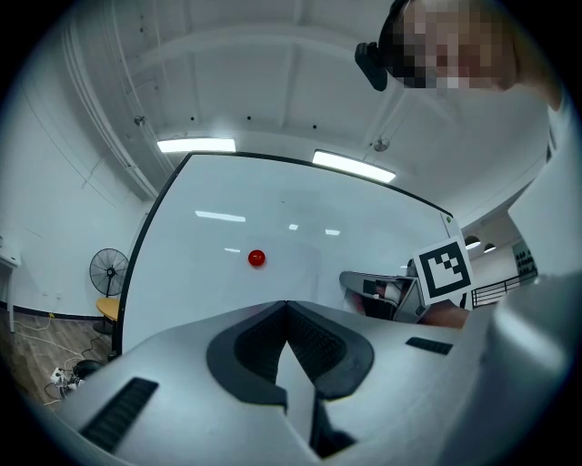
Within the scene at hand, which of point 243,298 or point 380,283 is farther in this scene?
point 243,298

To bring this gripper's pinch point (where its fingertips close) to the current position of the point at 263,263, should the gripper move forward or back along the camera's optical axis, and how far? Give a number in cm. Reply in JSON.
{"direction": "forward", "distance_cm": 13.2}

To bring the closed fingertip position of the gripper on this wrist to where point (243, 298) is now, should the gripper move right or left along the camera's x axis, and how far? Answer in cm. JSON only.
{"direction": "left", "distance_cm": 8.7}

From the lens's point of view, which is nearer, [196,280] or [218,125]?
[196,280]

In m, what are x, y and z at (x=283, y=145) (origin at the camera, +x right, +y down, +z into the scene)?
(-0.125, -1.505, 2.111)

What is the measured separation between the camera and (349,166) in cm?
158.4

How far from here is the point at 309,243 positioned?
0.27m

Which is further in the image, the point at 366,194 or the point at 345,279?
the point at 366,194

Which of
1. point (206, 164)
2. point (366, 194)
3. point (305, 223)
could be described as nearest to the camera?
point (305, 223)

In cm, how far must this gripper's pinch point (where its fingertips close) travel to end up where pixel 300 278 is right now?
13.4

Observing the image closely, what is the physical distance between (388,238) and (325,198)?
19.5 centimetres

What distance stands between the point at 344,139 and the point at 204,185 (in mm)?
2614

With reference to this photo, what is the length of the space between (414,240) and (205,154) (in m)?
0.67

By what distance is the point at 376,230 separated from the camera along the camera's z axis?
0.31 m

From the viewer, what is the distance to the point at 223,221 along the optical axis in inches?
10.32

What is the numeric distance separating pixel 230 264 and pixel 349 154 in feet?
8.59

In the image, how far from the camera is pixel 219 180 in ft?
1.00

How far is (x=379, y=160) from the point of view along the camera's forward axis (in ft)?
6.88

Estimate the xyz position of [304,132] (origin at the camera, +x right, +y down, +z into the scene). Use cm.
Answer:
(22.8, -168.4, 198.8)

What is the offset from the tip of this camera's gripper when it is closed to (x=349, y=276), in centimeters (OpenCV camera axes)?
(8.9, 1.8, 10.0)

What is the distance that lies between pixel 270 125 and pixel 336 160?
133.7 cm

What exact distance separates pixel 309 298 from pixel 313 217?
0.17m

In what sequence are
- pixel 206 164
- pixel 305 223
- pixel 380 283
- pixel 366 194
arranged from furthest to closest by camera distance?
pixel 366 194, pixel 206 164, pixel 305 223, pixel 380 283

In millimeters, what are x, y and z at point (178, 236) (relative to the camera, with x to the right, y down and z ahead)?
(-226, 6, 233)

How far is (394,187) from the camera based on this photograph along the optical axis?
0.41m

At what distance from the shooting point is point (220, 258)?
0.23 metres

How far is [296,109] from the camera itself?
1.68m
